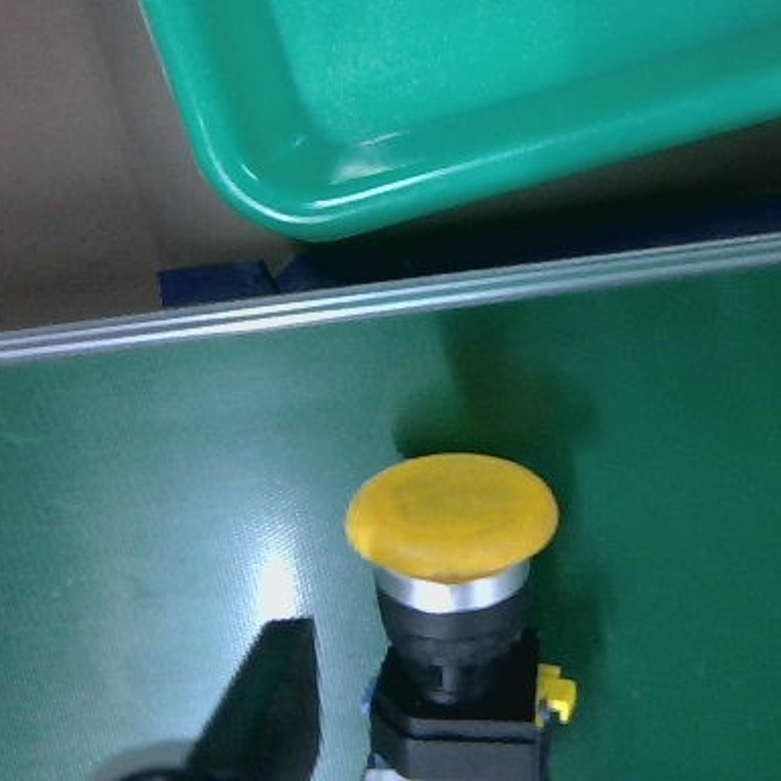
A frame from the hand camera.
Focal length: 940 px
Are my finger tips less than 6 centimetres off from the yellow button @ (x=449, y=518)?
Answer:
yep
